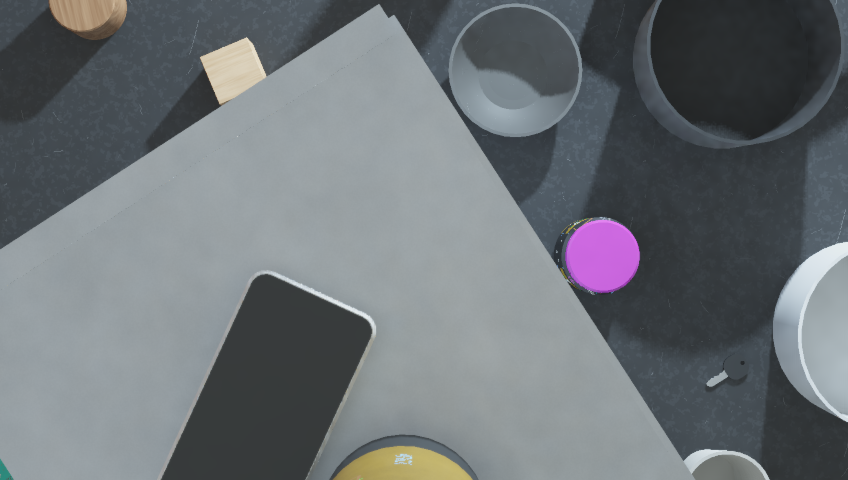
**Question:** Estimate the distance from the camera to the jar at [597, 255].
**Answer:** about 117 cm

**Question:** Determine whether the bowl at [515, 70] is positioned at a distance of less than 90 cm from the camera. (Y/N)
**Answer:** N

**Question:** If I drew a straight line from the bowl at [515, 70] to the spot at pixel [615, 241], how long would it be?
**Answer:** about 20 cm

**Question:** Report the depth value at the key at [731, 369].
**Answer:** about 127 cm

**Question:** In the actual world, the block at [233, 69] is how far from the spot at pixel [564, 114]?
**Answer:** about 30 cm

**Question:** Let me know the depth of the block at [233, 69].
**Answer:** about 123 cm

